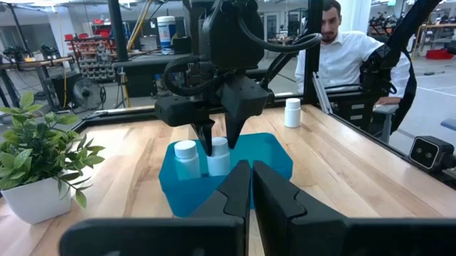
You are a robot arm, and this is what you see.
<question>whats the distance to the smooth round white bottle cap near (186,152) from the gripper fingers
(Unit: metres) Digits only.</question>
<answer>0.280</answer>
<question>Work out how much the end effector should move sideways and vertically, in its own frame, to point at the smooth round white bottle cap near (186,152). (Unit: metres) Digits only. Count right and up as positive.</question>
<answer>-0.082, -0.108</answer>
